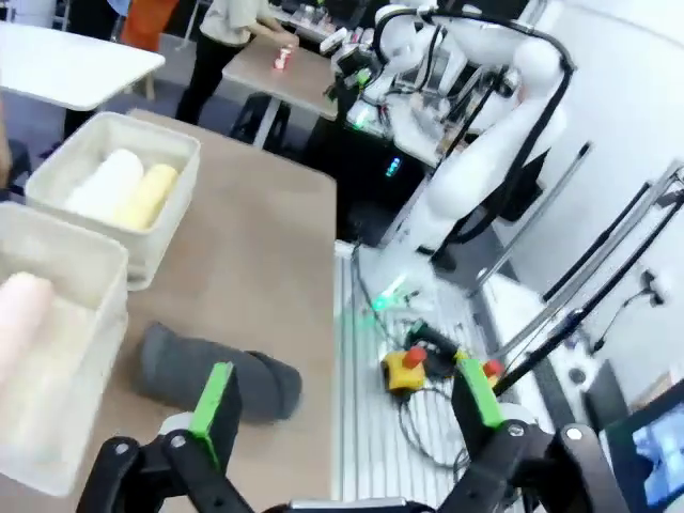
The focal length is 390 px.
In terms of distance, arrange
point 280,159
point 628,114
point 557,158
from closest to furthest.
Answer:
point 280,159 → point 628,114 → point 557,158

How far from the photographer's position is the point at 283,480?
1.410 ft

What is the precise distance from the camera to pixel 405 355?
0.792m

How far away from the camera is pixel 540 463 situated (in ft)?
0.280

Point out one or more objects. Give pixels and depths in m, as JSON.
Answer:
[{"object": "white towel", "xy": [106, 182], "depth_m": 0.534}, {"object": "dark grey towel", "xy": [184, 366], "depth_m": 0.412}, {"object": "pale pink towel", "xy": [22, 311], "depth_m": 0.351}, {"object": "yellow towel", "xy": [148, 195], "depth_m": 0.560}, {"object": "red stop button", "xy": [406, 369], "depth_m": 0.785}]

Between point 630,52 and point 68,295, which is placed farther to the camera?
point 630,52

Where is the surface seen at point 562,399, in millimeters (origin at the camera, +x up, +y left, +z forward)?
(-407, -664, 979)

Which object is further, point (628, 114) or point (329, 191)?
point (628, 114)

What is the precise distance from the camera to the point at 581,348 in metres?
1.233

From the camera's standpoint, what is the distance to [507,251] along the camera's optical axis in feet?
3.736

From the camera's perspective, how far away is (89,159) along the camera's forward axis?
591mm

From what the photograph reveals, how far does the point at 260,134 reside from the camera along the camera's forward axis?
1956 millimetres

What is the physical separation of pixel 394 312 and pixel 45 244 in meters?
0.788

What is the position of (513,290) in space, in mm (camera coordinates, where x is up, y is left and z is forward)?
(-98, -622, 1300)

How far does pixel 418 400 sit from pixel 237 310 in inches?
18.07

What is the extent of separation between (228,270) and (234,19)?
1.753 metres

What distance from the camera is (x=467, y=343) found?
1.030m

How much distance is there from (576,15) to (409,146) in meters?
2.989
